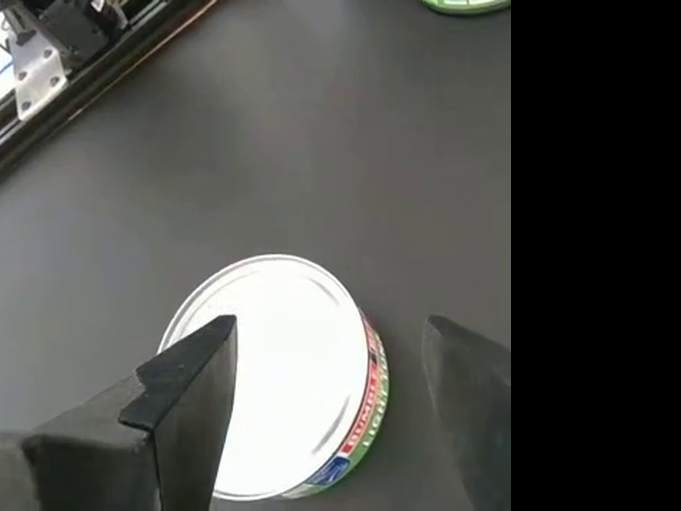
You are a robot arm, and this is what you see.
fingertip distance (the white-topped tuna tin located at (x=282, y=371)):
5.0 centimetres
